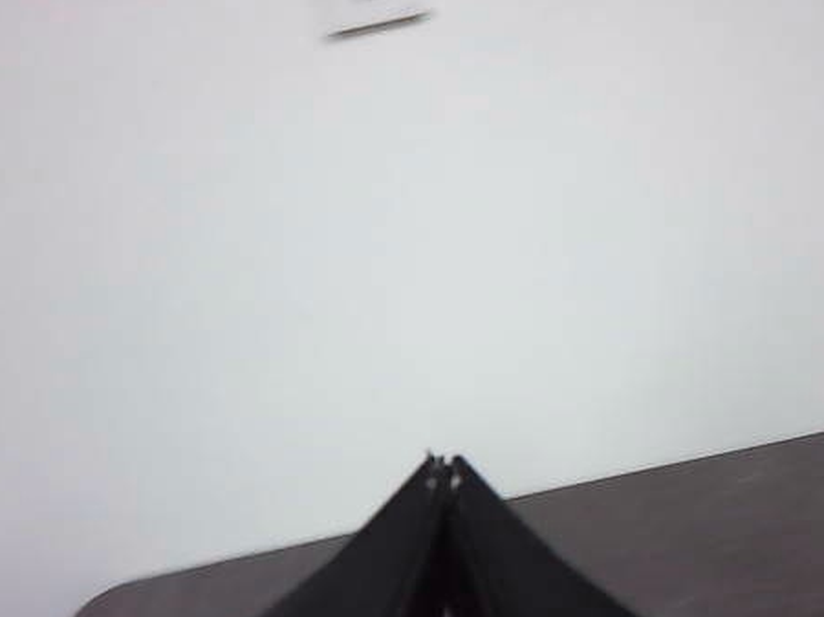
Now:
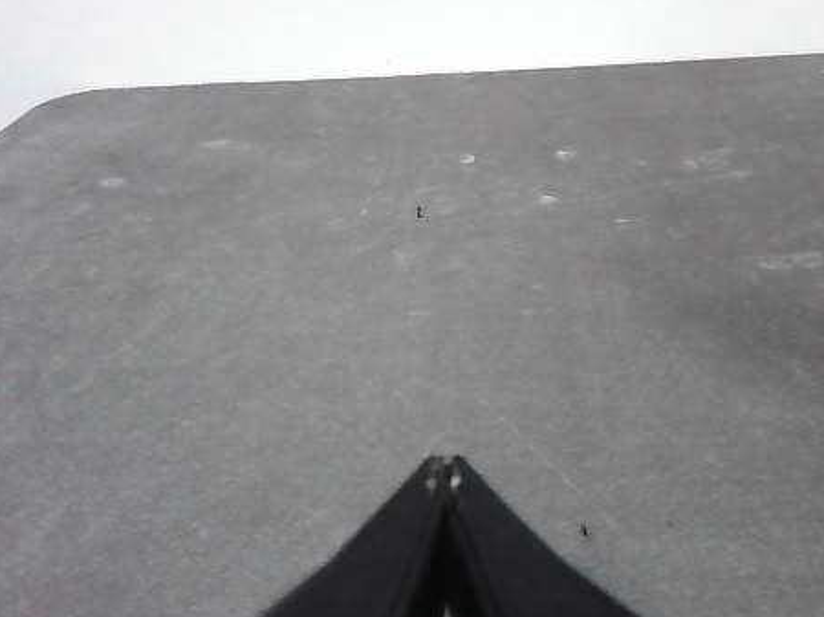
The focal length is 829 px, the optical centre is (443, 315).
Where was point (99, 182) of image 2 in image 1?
out of view
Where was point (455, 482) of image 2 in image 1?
on the gripper
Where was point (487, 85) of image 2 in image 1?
hidden
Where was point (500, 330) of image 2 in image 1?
out of view
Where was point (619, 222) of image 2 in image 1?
out of view
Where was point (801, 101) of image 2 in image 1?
[720, 515]
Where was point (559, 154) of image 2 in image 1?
out of view
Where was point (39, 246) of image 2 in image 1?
out of view
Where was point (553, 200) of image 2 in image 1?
out of view
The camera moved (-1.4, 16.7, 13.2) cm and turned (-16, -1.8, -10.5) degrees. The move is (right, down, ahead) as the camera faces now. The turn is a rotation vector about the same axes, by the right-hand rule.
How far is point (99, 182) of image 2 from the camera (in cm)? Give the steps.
Same point in image 1: out of view, so can't triangulate
Estimated depth ≈ 56.1 cm
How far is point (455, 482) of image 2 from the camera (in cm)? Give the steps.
Same point in image 1: it moves with the camera, so can't triangulate
Estimated depth ≈ 11.9 cm
